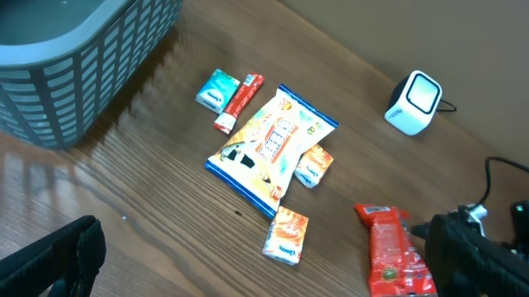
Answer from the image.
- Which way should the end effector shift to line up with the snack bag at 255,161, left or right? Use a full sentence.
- To bring the tool in line with the snack bag at 255,161, nudge it left.
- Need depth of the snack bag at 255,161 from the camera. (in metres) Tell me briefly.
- The depth at the snack bag at 255,161 is 0.54 m.
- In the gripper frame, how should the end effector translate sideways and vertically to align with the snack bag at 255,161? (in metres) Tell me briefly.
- Go 0.02 m left and 0.23 m down.
